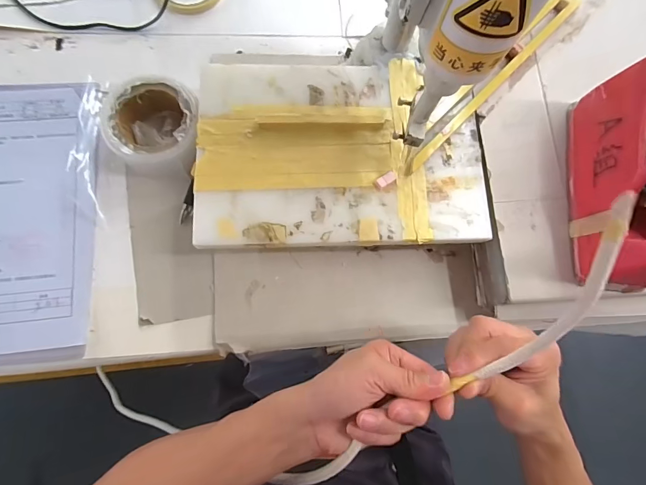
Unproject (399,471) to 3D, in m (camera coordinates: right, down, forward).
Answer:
(0.093, 0.278, 0.449)

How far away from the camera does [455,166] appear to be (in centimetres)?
38.9

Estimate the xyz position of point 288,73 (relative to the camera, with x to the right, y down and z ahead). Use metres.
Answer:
(-0.036, -0.181, 0.398)

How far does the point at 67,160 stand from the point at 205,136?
16.6cm

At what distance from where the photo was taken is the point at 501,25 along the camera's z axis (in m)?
0.20

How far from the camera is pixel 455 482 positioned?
0.55 metres

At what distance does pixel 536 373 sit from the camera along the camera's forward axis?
29.4cm

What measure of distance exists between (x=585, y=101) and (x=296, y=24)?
1.168 feet

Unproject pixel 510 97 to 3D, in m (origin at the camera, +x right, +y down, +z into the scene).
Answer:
(0.209, -0.163, 0.409)

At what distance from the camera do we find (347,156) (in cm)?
38.2

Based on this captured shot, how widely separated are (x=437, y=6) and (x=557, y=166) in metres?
0.27

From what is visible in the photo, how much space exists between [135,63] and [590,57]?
0.54 m

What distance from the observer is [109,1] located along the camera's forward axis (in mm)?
466

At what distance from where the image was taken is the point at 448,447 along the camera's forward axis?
56.9 cm

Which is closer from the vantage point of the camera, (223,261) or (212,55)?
(223,261)

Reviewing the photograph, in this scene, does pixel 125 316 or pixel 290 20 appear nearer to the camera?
pixel 125 316

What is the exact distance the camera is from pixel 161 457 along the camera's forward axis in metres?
0.32

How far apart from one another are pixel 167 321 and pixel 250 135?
0.703 feet

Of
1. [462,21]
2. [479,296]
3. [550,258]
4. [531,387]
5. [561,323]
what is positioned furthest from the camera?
[479,296]

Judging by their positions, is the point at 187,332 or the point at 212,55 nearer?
the point at 187,332

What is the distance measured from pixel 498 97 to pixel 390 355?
1.008 ft

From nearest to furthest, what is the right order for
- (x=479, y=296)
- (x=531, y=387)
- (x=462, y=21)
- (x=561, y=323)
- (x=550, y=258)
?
(x=462, y=21) → (x=561, y=323) → (x=531, y=387) → (x=550, y=258) → (x=479, y=296)

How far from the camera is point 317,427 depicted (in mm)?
293
